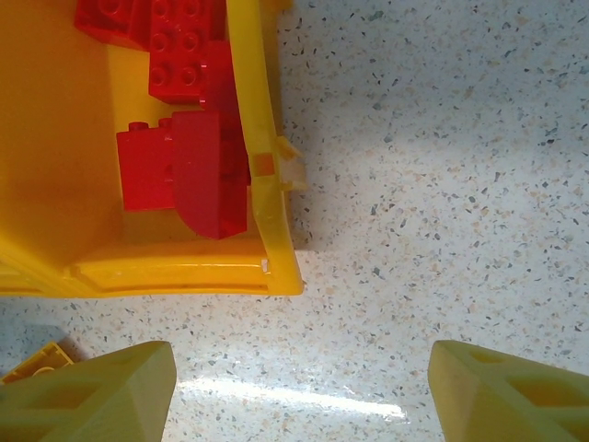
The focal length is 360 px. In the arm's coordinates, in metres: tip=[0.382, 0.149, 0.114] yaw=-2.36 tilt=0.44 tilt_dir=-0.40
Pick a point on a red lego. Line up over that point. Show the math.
Red lego: at (115, 22)
Where the gripper would land: (334, 279)
Gap right in the image ≈ -0.107 m
Gap up in the image ≈ 0.134 m
Image right, in the arm's axes = (cos(yaw), sin(yaw)) = (cos(-2.36), sin(-2.36)) = (-0.710, -0.704)
Image up, in the arm's axes = (-sin(yaw), cos(yaw)) = (0.704, -0.710)
Move = gap right × image right + gap up × image up = -0.107 × (-0.710, -0.704) + 0.134 × (0.704, -0.710) = (0.170, -0.020) m
New position = tip + move = (0.382, 0.149) + (0.170, -0.020) = (0.552, 0.129) m
Distance to move = √(0.170² + (-0.020)²) = 0.171 m
Lined up to begin with (within 0.02 m)? 0.171 ≥ 0.02, so no
